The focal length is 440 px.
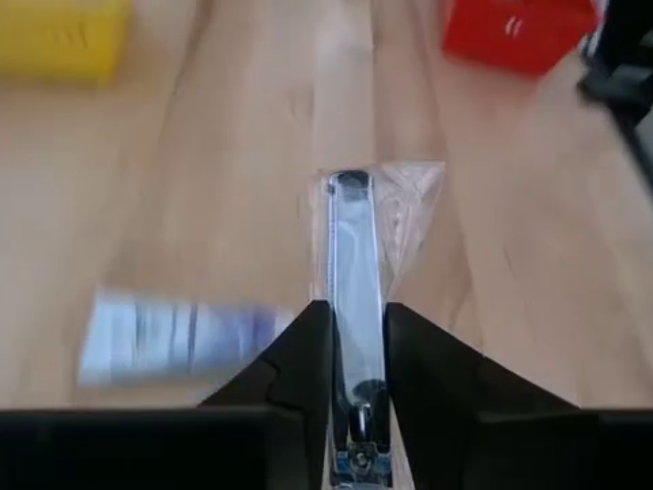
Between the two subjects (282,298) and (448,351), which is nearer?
(448,351)

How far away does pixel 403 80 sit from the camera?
1.098 feet

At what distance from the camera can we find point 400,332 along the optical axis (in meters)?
0.088

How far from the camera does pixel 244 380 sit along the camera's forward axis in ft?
0.221

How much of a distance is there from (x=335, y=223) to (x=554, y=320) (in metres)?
0.177

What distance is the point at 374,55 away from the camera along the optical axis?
13.65 inches

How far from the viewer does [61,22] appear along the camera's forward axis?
0.240m

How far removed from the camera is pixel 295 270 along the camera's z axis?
0.740ft

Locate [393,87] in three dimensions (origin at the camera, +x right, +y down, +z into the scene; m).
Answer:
(0.050, -0.116, 0.328)

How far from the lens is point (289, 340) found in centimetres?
8.3

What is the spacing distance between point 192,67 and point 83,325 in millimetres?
193

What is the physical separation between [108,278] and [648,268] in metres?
0.307

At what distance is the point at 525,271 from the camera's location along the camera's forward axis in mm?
252

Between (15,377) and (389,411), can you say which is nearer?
(389,411)

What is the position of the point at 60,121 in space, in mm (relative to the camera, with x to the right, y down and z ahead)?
(-156, -72, 254)

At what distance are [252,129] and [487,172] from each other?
156mm

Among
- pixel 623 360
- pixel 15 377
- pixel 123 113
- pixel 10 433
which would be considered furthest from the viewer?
pixel 123 113
